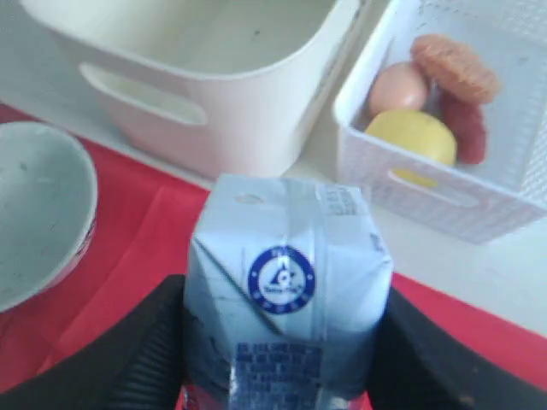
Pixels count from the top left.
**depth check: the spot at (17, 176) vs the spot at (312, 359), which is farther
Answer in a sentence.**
The spot at (17, 176) is further.

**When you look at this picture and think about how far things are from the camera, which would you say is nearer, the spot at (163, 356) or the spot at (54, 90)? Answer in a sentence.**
Pretty sure it's the spot at (163, 356).

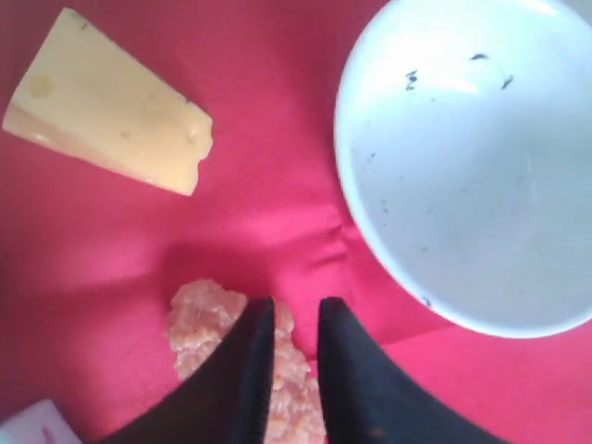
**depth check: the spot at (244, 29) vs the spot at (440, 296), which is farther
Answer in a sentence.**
The spot at (244, 29) is further.

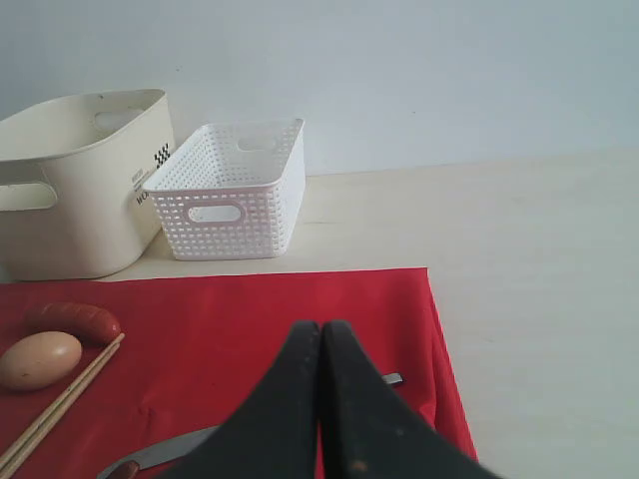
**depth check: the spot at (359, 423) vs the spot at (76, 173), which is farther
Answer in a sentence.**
The spot at (76, 173) is further.

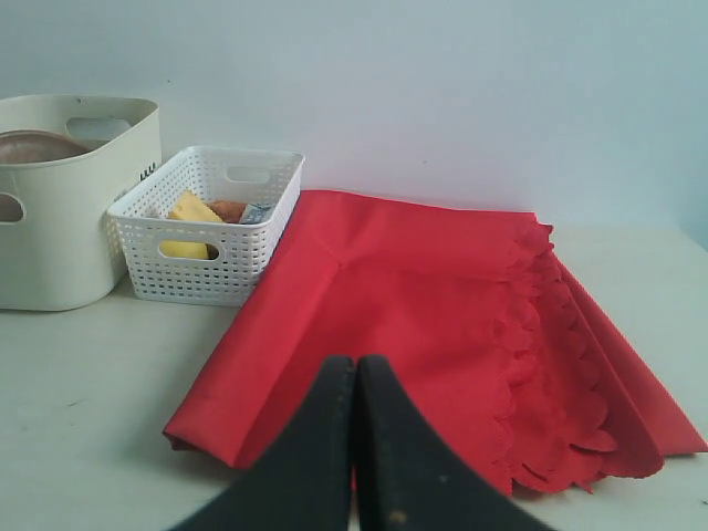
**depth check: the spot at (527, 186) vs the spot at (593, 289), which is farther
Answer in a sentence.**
The spot at (527, 186) is further.

